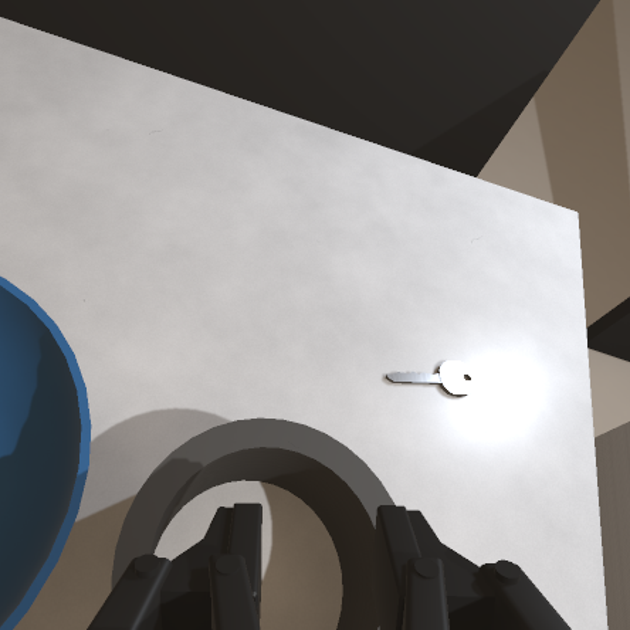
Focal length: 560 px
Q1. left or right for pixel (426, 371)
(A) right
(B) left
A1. (A) right

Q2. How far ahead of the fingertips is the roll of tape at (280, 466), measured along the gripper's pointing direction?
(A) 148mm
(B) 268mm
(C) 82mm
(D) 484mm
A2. (C) 82mm

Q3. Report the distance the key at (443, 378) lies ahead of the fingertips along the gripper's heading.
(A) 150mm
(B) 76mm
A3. (A) 150mm

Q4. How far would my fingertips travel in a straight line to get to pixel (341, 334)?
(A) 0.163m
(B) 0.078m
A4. (A) 0.163m

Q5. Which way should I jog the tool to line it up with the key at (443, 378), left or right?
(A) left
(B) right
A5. (B) right

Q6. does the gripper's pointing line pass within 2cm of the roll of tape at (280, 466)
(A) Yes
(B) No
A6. (B) No

